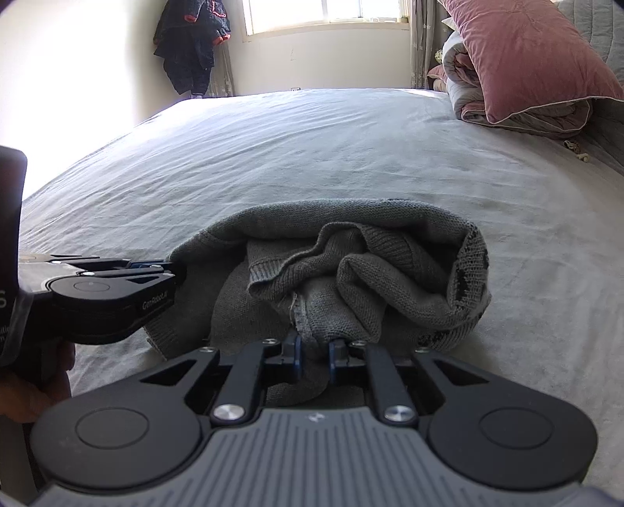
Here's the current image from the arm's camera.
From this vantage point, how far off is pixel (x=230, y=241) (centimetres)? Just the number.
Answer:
17.7
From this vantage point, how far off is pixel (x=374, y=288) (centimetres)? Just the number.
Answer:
12.9
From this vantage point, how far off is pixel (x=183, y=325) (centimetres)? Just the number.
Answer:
17.0
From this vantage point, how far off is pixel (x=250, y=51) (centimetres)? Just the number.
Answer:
204.7
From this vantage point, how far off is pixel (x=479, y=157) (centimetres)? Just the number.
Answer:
46.4
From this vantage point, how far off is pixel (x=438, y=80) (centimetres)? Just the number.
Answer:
156.5
